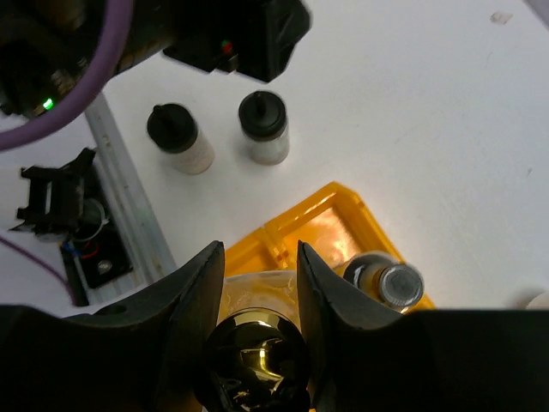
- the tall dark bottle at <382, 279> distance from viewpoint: 0.23 m.
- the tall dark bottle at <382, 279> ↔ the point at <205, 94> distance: 0.45 m.
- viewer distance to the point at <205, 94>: 0.56 m.
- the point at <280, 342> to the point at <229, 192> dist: 0.43 m.
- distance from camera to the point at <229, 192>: 0.52 m.
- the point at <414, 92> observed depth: 0.53 m.
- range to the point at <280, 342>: 0.10 m.
